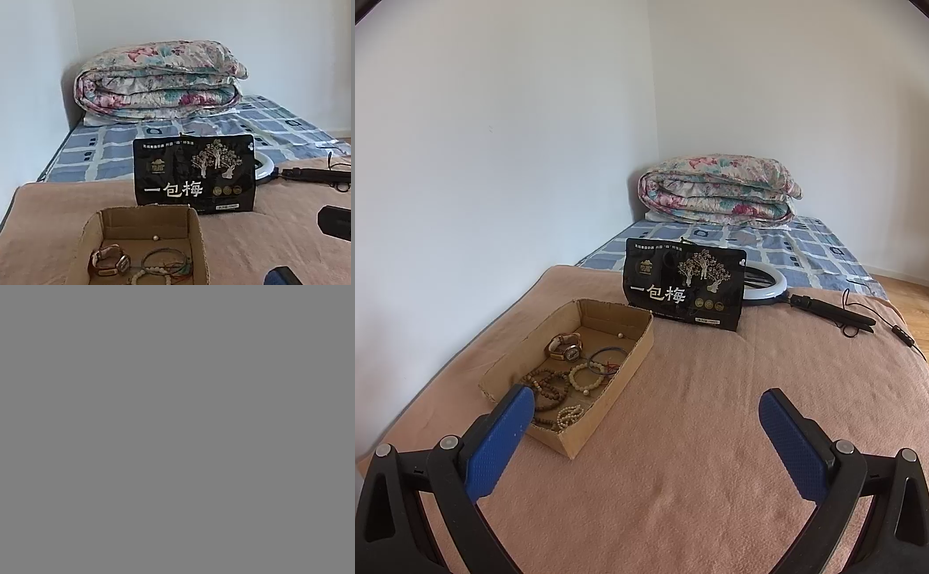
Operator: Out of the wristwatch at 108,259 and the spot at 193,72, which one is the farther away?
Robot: The spot at 193,72
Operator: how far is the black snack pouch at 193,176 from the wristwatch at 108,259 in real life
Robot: About 230 millimetres
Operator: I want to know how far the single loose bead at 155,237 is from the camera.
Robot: About 538 millimetres
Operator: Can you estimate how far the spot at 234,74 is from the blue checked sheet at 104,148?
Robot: About 645 millimetres
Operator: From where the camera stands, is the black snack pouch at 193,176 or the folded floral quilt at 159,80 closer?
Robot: The black snack pouch
